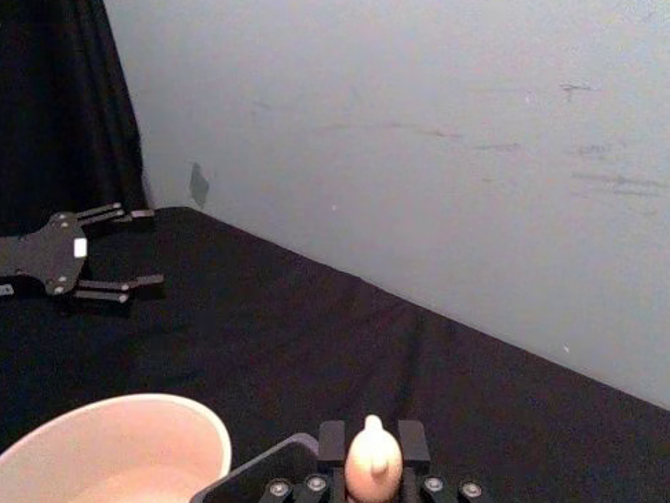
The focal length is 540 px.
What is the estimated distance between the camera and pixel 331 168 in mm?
604

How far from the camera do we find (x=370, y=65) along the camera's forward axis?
0.510 m

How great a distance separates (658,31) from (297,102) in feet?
1.240

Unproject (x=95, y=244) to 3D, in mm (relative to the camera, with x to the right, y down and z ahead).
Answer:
(-350, -10, 800)

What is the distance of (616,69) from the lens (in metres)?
0.344

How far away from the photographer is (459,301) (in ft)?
1.686

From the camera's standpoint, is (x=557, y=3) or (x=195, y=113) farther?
(x=195, y=113)

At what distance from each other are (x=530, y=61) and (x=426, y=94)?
102mm

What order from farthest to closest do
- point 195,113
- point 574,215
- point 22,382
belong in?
point 195,113 → point 22,382 → point 574,215

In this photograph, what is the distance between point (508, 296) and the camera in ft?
1.538

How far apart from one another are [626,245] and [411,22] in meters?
0.249

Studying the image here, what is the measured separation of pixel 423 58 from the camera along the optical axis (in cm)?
46.0

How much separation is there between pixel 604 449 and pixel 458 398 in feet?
0.347

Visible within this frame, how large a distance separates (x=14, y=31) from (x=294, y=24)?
1.880ft

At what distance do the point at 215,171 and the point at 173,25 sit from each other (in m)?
0.210

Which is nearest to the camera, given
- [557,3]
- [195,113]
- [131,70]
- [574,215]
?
[557,3]

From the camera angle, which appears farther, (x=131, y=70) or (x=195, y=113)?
(x=131, y=70)

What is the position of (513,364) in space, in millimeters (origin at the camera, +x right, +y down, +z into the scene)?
(147, 93, 440)

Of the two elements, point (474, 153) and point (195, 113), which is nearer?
point (474, 153)

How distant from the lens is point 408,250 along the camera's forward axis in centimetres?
54.8

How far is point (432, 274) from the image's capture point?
1.753ft

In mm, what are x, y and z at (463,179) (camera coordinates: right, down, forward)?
(111, -62, 468)

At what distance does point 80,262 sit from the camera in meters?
0.392
